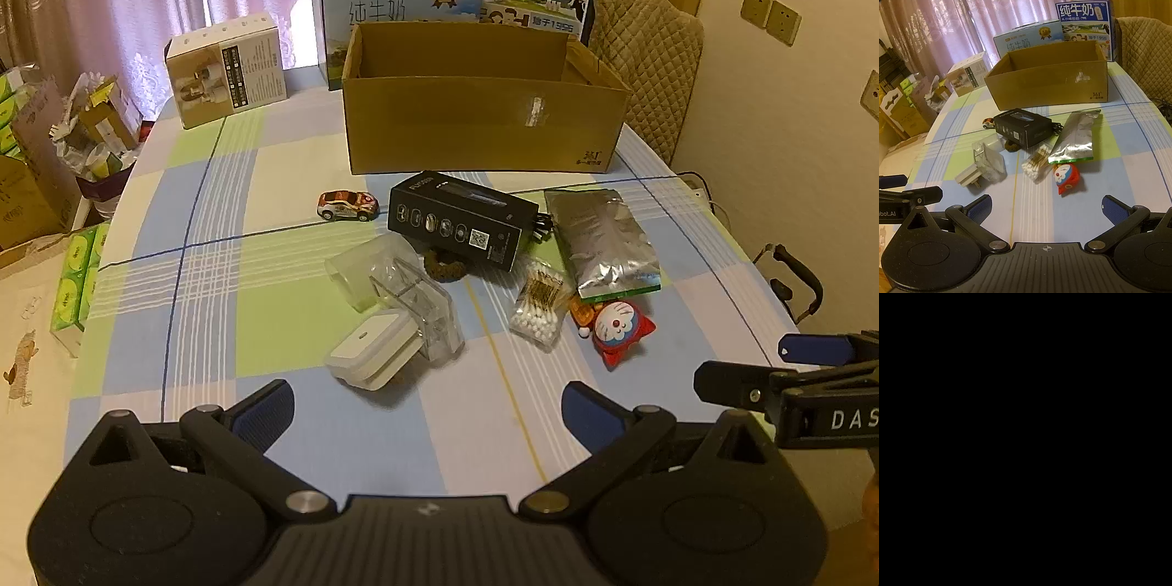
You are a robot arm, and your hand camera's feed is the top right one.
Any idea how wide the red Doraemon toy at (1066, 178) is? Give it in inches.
About 1.7 inches, judging by the image.
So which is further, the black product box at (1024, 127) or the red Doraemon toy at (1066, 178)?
That would be the black product box.
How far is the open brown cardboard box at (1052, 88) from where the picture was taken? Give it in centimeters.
Somewhere near 42.2 centimeters.
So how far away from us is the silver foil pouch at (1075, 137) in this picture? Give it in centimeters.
Around 30.1 centimeters.
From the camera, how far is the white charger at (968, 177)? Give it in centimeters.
30.9 centimeters.
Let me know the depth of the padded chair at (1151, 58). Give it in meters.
I'd estimate 0.625 meters.
